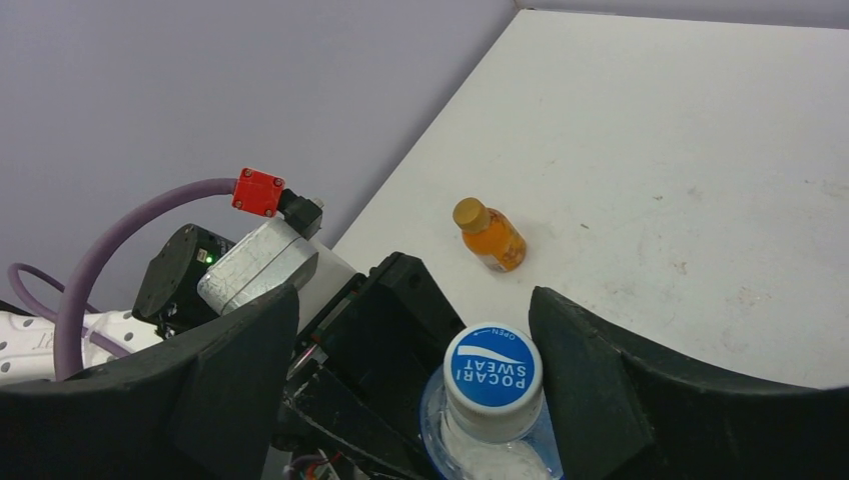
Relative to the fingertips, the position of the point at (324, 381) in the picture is lower.
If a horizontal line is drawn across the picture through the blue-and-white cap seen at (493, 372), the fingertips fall above it.
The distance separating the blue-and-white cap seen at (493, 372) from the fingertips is 3.9 cm.
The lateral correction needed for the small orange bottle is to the right.
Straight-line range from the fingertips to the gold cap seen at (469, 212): 39.0 cm.
